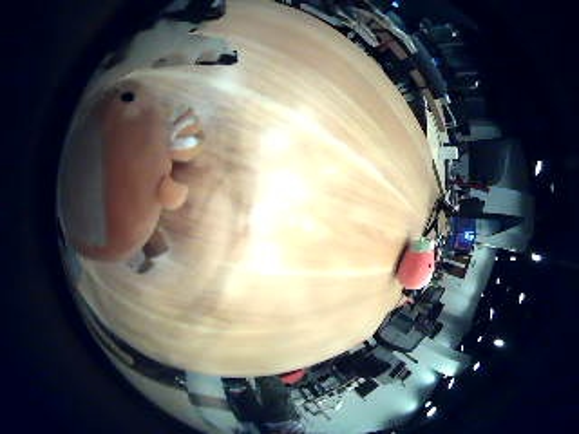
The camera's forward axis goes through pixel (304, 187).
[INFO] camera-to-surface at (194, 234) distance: 97 mm
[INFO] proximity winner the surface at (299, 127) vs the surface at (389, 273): The surface at (299, 127)
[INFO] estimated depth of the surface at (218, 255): 107 mm
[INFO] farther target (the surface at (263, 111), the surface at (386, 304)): The surface at (386, 304)
